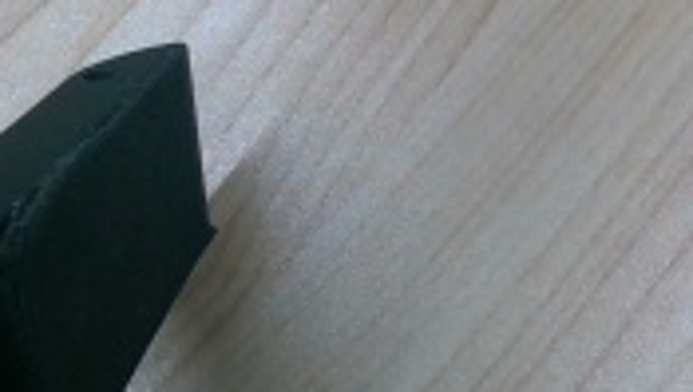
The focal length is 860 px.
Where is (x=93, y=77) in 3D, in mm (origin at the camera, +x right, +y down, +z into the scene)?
(-23, -11, 84)

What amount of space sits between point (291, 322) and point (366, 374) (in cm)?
1.0

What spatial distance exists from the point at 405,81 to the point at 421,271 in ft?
0.081

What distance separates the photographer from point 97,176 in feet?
0.237

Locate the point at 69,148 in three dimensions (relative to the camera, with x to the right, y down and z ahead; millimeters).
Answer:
(-21, -4, 70)

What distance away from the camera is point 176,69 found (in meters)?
0.084

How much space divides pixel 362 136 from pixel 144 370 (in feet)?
0.119

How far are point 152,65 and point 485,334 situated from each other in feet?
0.153

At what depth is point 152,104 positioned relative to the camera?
0.080 m

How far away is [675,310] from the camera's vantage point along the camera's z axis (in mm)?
96

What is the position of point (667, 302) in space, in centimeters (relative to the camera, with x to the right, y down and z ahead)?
(3.7, 1.2, 9.7)

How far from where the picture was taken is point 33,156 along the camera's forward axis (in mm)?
70

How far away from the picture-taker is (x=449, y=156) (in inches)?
4.17

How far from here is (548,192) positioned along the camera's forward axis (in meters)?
0.103

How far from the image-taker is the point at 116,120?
7.5 centimetres

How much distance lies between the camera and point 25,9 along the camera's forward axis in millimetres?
120

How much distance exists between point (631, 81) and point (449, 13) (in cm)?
2.6
